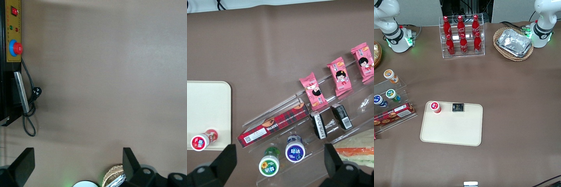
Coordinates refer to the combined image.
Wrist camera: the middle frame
Left or right: which way must the jaws travel to line up with the red tartan box at (x=273, y=126)?
left
need to line up on the wrapped sandwich at (x=363, y=149), how much each way
Use mm.
181 millimetres to the right, 105 millimetres down
How far ahead of your fingertips is the wrapped sandwich at (x=363, y=149), counting only the way the gripper faces in mm?
189 millimetres
what's the forward distance to the red tartan box at (x=273, y=126) from the fingertips along the tool axis
Use mm.
299 millimetres
